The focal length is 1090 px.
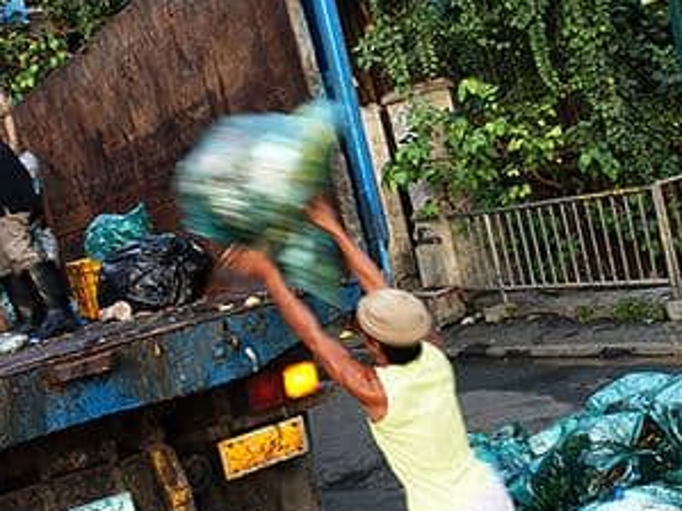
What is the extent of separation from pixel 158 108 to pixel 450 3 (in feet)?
17.4

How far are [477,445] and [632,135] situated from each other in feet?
16.1

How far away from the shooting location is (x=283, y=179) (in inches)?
124

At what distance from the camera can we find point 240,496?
14.2ft

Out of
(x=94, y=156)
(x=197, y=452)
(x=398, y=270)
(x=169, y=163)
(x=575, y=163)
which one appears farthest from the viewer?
(x=398, y=270)

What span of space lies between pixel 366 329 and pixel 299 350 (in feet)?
4.36

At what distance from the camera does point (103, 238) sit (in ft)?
16.9

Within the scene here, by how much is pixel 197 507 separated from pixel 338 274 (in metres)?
1.16

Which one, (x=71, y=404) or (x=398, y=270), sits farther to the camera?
(x=398, y=270)

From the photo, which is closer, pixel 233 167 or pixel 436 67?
pixel 233 167

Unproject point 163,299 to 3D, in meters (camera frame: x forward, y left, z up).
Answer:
(4.58, 0.73, -0.19)

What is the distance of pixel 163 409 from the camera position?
4.17 m

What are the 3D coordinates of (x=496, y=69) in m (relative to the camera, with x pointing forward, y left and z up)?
(10.13, -1.44, 1.72)

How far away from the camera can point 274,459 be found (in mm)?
4103

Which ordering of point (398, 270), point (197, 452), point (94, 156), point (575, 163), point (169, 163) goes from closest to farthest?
point (197, 452)
point (169, 163)
point (94, 156)
point (575, 163)
point (398, 270)

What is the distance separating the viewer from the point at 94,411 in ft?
12.1

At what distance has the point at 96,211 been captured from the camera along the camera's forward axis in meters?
6.08

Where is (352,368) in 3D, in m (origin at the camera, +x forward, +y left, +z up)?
(2.75, -0.03, -0.28)

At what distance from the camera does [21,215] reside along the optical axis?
4.88 m

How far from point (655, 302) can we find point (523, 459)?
423 cm

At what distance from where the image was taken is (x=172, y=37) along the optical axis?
488cm

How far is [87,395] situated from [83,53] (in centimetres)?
273

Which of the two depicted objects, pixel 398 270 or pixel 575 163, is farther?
pixel 398 270
